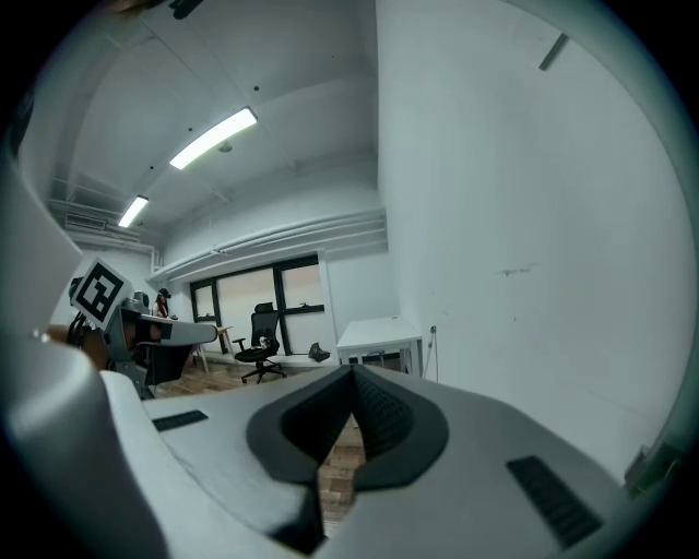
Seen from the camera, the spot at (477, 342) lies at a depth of 0.40 m.
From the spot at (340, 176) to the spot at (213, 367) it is 4.23 m.
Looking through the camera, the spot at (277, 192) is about 2.50 m away.
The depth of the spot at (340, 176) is 2.37 m.
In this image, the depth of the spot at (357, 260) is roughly 2.42 m.
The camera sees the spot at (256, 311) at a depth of 2.56 m.
